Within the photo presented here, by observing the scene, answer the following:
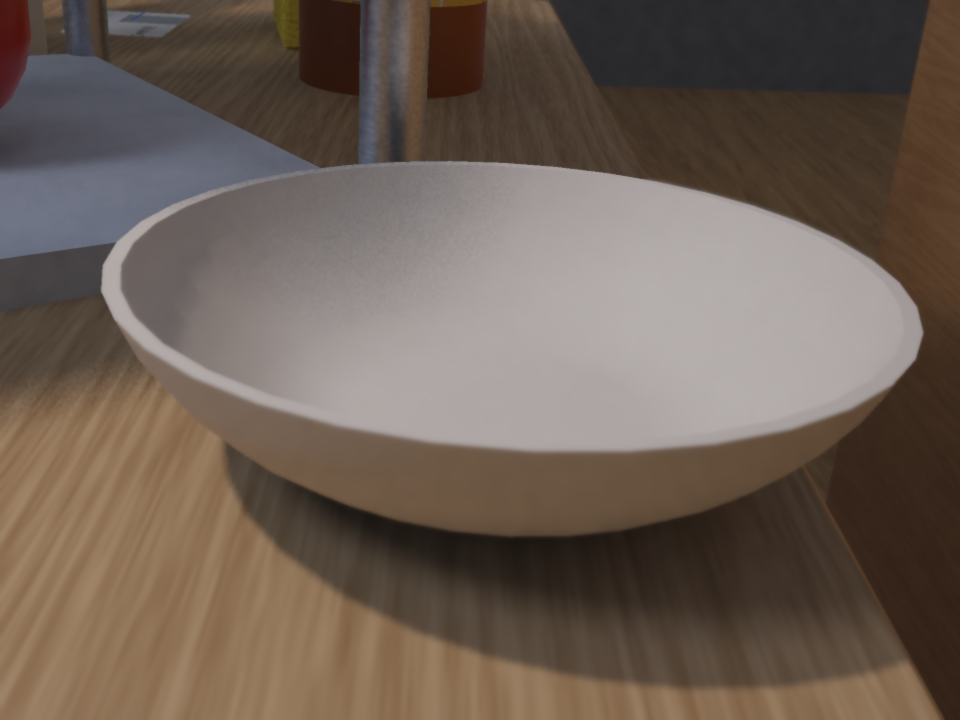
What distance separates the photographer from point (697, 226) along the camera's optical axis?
0.266 m

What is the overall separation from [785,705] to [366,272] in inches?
5.62

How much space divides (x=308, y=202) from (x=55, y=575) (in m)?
0.112

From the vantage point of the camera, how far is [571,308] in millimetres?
269

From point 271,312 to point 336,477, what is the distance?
0.290ft

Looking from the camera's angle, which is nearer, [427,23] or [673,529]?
[673,529]

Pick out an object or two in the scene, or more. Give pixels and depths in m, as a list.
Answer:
- bowl (509, 339): 0.265 m

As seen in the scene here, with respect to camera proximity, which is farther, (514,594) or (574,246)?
(574,246)

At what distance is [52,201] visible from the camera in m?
0.311

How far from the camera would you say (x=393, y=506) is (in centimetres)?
16.9

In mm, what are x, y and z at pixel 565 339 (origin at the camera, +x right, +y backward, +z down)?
(19, -264, -5)

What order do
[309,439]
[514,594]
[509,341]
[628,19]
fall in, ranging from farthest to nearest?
[628,19]
[509,341]
[514,594]
[309,439]

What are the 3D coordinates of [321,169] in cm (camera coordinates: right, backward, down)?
(-3.7, -26.8, -4.4)

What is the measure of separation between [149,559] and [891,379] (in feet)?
0.392

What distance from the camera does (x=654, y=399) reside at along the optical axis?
0.240 meters

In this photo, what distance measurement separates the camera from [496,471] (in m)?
0.153

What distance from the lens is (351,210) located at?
27.0 centimetres

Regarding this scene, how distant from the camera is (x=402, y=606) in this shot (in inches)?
6.99
